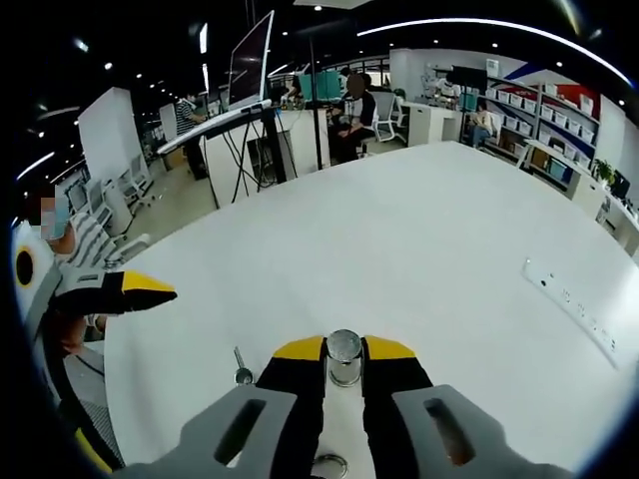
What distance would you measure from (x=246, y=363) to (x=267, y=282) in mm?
97

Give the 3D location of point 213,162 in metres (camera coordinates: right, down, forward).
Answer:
(-1.030, -0.709, 1.516)

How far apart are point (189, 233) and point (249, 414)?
372 millimetres

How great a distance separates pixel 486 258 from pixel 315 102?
5.137 ft

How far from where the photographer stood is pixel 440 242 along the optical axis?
259 millimetres

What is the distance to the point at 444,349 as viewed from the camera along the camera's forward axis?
0.154 metres

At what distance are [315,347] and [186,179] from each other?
12.633 ft

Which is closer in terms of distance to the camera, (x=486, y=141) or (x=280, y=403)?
(x=280, y=403)

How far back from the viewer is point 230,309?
0.202 meters

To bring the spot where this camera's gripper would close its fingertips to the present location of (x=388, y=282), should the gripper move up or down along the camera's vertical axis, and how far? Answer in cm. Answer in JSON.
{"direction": "up", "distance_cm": 2.1}

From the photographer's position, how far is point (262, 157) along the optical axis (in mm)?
2012

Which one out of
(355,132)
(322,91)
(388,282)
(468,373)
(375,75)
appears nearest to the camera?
(468,373)

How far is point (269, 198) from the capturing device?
0.383 metres

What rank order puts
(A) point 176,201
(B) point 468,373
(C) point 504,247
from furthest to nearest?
(A) point 176,201, (C) point 504,247, (B) point 468,373

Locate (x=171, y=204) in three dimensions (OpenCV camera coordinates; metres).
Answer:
(-2.131, -0.532, 2.161)

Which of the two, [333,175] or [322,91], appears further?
[322,91]

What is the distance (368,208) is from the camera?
1.092 ft

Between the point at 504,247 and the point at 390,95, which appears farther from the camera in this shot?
the point at 390,95

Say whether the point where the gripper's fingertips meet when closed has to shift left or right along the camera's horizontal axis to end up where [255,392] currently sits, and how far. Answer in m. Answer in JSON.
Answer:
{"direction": "left", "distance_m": 0.030}

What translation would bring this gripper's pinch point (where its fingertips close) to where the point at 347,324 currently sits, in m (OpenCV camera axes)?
(0.010, 0.013, 0.060)

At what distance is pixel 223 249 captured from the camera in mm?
280

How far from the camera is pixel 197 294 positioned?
218 mm

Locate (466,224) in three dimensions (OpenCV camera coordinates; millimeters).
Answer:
(212, -32, 286)

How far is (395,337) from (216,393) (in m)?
0.172

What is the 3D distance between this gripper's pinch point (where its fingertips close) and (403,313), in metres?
0.090

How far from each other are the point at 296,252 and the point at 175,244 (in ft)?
0.775

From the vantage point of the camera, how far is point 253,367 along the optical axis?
155 mm
